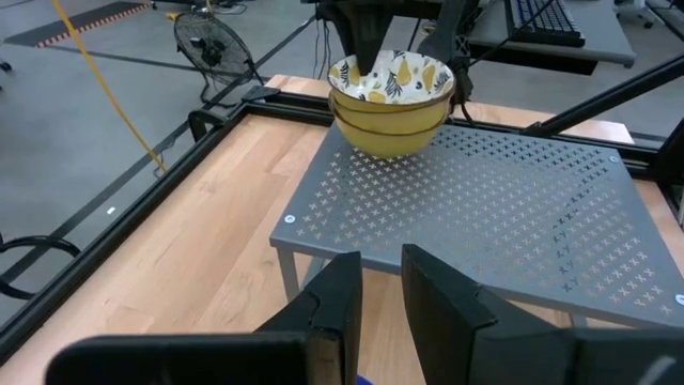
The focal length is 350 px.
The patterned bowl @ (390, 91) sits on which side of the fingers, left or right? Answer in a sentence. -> To grasp the patterned bowl @ (390, 91), the jaws have to slide right.
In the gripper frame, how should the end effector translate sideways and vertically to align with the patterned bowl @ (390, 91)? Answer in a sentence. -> To line the gripper up with the patterned bowl @ (390, 91) in its own frame, it should move 1.5 in right and 1.3 in up.
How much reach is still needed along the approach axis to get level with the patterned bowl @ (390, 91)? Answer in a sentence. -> The remaining forward travel before the fingers are even with the patterned bowl @ (390, 91) is 11.8 in.
